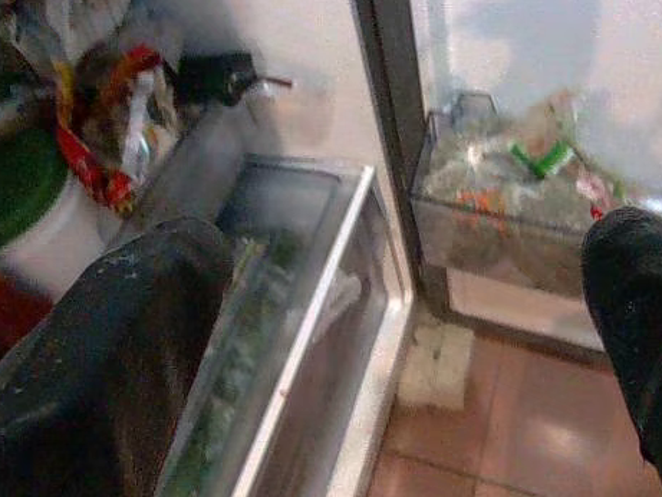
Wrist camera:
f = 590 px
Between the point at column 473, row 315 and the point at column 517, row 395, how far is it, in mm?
158 millimeters.
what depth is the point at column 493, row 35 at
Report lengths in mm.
405 millimeters.
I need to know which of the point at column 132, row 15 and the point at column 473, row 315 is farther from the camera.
The point at column 473, row 315.
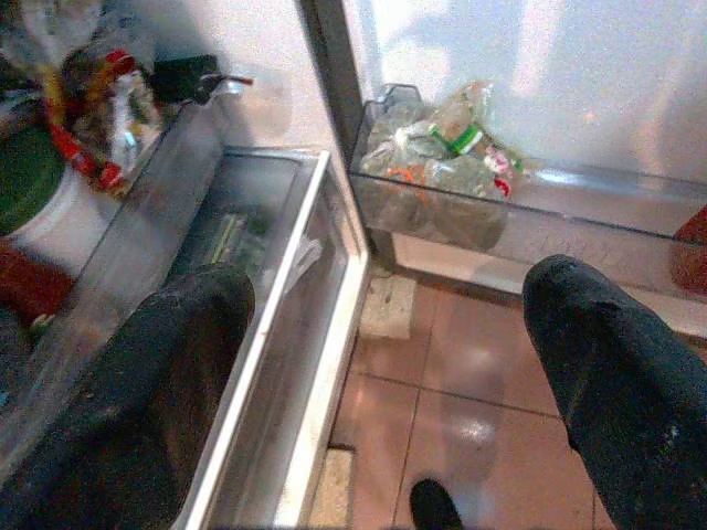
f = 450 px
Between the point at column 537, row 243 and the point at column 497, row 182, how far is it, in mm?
68 millimeters.
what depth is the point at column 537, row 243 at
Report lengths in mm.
391 millimeters.
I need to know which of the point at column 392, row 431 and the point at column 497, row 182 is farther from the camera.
The point at column 392, row 431.
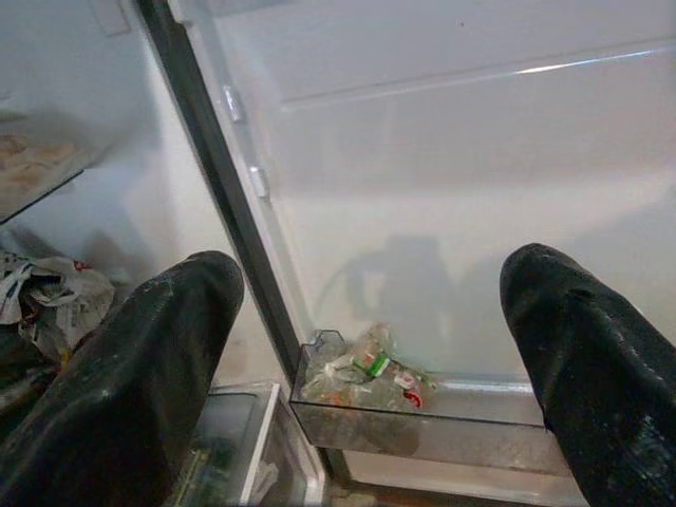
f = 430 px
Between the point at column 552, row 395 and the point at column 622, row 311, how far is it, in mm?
20 millimeters.
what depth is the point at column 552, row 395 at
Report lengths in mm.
78 millimeters.
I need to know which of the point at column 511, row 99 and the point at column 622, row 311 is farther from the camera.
The point at column 511, row 99.
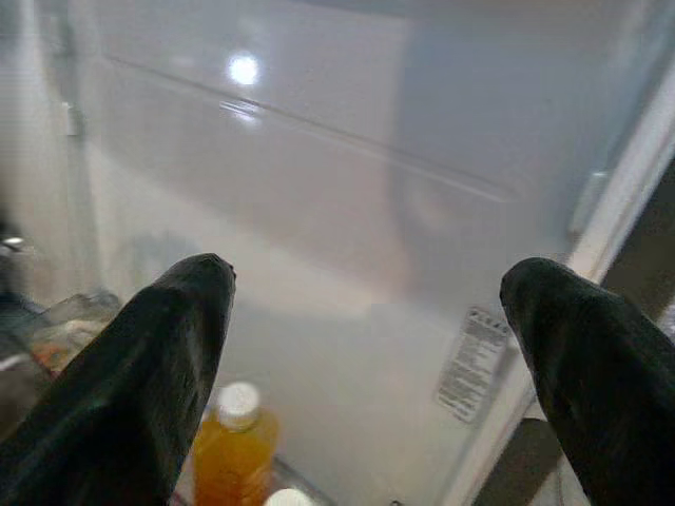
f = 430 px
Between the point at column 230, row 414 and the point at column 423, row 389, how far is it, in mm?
138 millimeters.
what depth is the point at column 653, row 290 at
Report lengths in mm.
202 millimeters.
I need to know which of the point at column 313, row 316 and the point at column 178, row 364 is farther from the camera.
The point at column 313, row 316.
